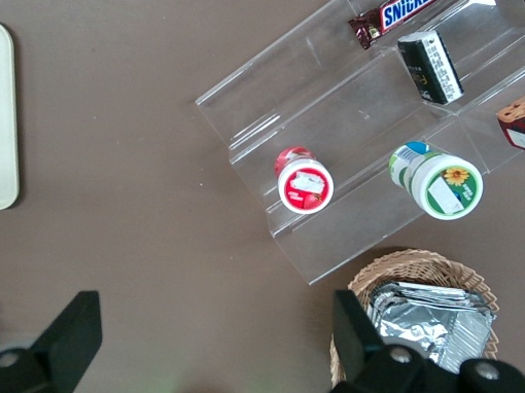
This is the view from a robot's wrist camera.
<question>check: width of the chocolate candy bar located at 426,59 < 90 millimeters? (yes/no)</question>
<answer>yes</answer>
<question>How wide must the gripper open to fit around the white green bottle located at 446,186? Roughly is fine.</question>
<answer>~49 millimeters</answer>
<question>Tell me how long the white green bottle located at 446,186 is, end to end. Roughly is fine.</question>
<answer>~90 millimeters</answer>
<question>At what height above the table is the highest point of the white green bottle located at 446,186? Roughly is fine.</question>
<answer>~232 millimeters</answer>
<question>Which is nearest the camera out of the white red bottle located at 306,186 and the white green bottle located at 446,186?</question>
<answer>the white green bottle</answer>
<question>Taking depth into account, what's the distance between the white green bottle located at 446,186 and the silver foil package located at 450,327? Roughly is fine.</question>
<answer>~312 millimeters</answer>
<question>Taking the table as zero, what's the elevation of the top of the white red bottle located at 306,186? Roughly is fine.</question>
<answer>~170 millimeters</answer>
